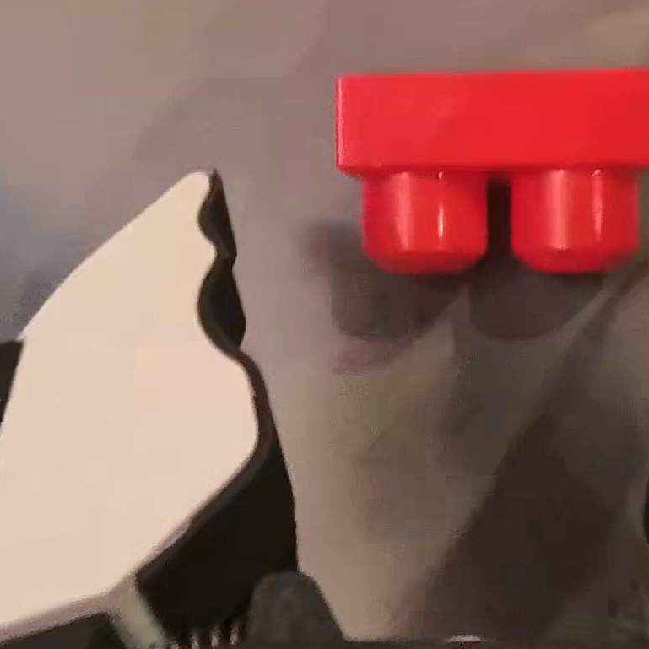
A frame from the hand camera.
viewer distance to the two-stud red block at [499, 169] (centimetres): 12
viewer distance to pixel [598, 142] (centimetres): 12
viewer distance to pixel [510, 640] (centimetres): 15
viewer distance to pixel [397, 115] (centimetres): 13
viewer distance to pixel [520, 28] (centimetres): 15
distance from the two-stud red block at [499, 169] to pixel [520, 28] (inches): 2
